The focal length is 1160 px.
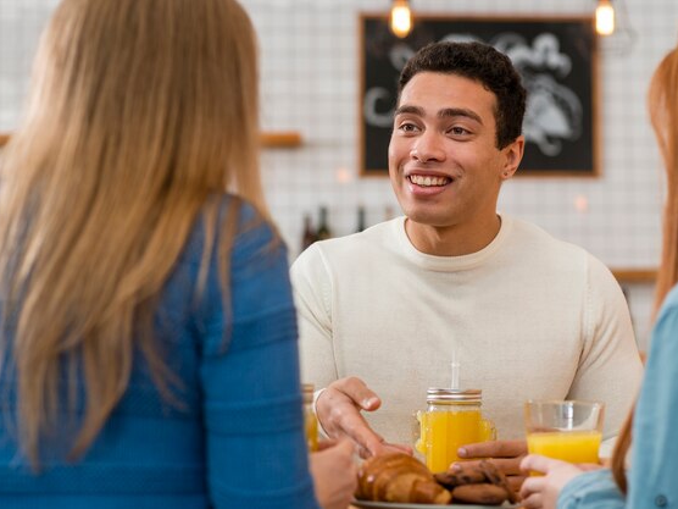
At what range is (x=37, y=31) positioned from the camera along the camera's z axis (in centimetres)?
462

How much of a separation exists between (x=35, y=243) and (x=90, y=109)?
0.15 m

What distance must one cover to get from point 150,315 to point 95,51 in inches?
11.1

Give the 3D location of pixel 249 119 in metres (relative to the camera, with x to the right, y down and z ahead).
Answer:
(-0.10, -0.15, 1.26)

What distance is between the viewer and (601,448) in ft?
6.60

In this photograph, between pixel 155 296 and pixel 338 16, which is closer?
pixel 155 296

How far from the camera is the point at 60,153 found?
1180 mm

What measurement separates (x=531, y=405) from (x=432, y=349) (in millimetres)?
756

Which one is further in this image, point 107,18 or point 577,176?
point 577,176

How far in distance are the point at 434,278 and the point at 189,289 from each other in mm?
1275

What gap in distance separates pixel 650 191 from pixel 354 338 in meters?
2.63

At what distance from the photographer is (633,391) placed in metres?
2.28

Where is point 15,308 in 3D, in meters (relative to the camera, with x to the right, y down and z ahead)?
(-0.32, 0.05, 1.17)

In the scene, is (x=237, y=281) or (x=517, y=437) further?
(x=517, y=437)

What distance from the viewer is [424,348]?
2333 millimetres

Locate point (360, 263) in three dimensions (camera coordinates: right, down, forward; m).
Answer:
(0.04, 0.02, 2.45)

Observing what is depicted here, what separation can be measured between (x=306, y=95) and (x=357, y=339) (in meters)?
2.40

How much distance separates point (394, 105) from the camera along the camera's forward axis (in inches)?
181

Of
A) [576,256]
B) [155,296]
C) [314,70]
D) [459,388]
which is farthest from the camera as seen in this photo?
[314,70]

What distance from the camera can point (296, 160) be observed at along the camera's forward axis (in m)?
4.61

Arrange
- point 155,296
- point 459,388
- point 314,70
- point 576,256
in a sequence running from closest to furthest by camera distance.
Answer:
point 155,296 < point 459,388 < point 576,256 < point 314,70

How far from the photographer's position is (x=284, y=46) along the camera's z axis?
182 inches

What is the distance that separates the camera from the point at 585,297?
2.37 metres
